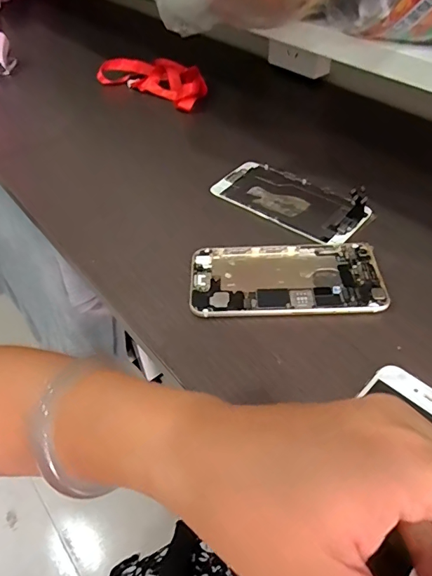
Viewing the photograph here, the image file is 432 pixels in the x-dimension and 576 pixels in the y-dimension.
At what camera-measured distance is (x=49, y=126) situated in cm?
81.5

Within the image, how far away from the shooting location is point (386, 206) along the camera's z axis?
0.372 m

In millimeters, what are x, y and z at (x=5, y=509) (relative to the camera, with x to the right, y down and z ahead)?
(-503, 529, 1010)

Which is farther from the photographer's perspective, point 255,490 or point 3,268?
point 3,268

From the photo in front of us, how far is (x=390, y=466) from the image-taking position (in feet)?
0.388

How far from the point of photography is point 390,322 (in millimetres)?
281

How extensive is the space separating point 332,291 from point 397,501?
0.195 m

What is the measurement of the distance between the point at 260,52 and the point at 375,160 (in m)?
0.270

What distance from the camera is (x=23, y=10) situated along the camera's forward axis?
846 mm

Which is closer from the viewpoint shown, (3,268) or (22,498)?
(22,498)

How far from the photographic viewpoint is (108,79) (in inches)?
22.37

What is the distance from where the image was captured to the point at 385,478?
0.117 meters

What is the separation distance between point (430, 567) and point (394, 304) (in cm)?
16.9

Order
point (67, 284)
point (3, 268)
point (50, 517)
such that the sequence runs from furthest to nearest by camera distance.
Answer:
point (3, 268), point (50, 517), point (67, 284)

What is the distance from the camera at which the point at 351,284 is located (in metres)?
0.307

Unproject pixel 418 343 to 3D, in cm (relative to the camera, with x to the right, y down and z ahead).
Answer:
(12.9, 3.6, 27.0)

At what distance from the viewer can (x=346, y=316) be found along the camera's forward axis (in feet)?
0.939

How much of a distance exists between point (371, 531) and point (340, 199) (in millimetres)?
303

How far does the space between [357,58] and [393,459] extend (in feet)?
0.819

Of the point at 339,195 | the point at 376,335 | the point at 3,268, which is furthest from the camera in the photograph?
the point at 3,268

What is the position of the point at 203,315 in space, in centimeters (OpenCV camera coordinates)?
(-0.9, 1.9, 29.2)

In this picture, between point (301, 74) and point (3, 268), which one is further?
point (3, 268)

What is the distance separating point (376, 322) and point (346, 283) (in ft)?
0.128
